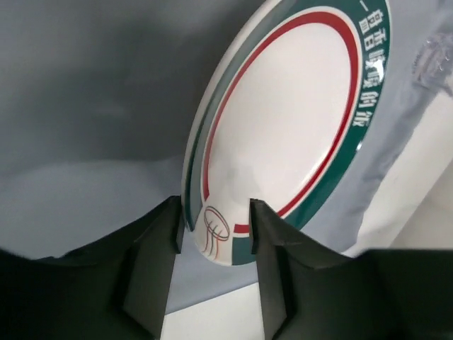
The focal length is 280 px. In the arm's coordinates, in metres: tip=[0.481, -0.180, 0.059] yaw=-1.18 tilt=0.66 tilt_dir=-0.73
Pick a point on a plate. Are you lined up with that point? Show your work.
Plate: at (284, 117)
Spot straight below the gripper: (208, 196)
Gap right in the picture ≈ 0.071 m
Gap up in the picture ≈ 0.024 m
Picture right, in the arm's axes = (cos(yaw), sin(yaw)) = (cos(-1.18), sin(-1.18)) = (0.381, -0.925)
Picture up, in the arm's axes = (-sin(yaw), cos(yaw)) = (0.925, 0.381)
Move = gap right · picture right + gap up · picture up = 0.071 · (0.381, -0.925) + 0.024 · (0.925, 0.381) = (0.049, -0.057) m
Goal = tip + move = (0.481, -0.180) + (0.049, -0.057) = (0.530, -0.237) m
Length of the move = √(0.049² + (-0.057)²) = 0.075 m
Lined up (within 0.02 m)? 0.075 ≥ 0.02, so no
